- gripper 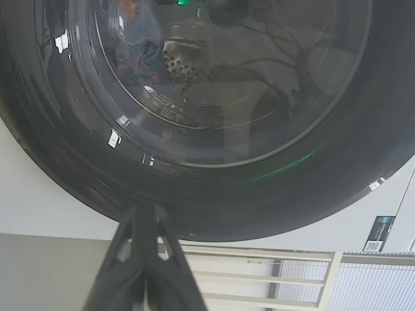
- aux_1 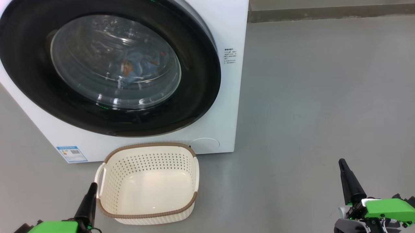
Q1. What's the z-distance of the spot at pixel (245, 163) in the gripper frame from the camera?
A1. Around 38.8cm.

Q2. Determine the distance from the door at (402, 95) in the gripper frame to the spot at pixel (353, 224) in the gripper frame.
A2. Looks like 18.4cm.

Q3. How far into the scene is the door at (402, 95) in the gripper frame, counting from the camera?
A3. 32.9cm or so.

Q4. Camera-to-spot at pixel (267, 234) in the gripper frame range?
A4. 40.8cm, roughly.

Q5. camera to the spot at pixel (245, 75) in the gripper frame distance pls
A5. About 37.2cm.

